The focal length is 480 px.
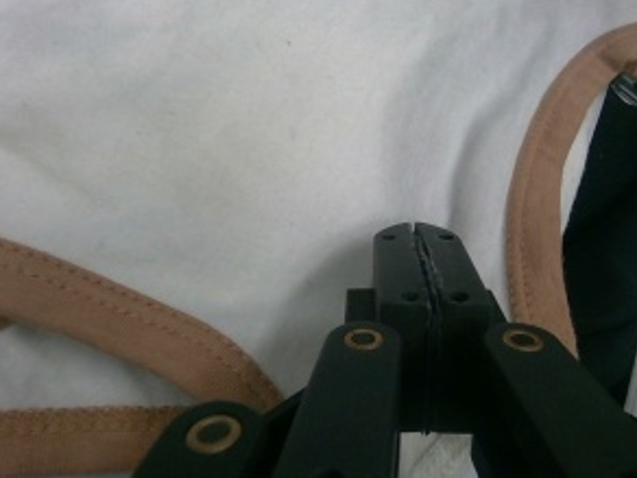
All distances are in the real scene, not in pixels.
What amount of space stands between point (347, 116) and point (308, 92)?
1.0 centimetres

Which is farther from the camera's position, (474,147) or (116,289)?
(474,147)

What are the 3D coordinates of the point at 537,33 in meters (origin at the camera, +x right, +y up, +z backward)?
(0.075, 0.070, -0.152)

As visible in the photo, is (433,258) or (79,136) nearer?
(433,258)

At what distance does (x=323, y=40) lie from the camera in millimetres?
130

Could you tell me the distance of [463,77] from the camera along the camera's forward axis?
13.0cm

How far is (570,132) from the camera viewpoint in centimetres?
13.4

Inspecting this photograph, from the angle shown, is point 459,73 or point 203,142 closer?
point 203,142

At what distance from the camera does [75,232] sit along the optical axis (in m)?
0.09

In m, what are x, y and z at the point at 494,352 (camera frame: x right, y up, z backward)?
(0.025, -0.016, -0.066)

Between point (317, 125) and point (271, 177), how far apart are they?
1.7 cm

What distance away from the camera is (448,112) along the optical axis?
12.3cm

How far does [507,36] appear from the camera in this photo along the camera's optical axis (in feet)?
0.48

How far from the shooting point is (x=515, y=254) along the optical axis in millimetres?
108

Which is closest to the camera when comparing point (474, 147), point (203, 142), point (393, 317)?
point (393, 317)

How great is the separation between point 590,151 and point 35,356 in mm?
248

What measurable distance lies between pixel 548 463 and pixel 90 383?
0.245 feet

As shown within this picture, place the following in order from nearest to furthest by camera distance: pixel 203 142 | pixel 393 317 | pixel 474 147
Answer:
pixel 393 317
pixel 203 142
pixel 474 147

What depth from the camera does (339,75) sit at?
11.5 centimetres

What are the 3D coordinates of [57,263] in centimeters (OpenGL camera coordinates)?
(-4.3, -0.4, -8.3)

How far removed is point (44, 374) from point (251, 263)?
0.04 metres

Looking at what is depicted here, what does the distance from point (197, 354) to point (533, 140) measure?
103 millimetres

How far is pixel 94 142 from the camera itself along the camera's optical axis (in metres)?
0.10
